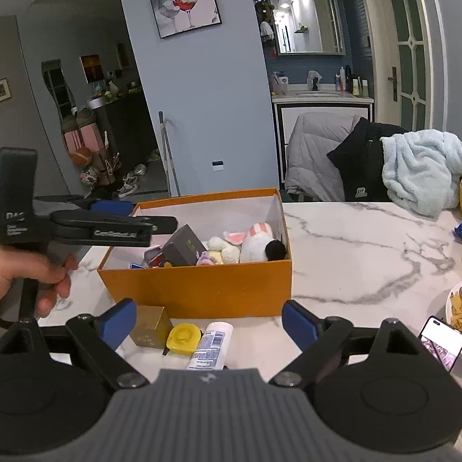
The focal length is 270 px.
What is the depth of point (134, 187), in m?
2.676
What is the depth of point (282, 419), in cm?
4.3
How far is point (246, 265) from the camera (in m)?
0.335
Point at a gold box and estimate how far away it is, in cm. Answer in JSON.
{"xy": [150, 327], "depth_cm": 34.5}
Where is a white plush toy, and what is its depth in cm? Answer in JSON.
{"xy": [256, 243], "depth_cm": 42.0}
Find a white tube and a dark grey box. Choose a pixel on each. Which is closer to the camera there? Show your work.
White tube: pixel (211, 344), depth ≈ 34.1 cm
Dark grey box: pixel (183, 244), depth ≈ 44.4 cm
Depths: 34.1 < 44.4
Closer to the camera: white tube
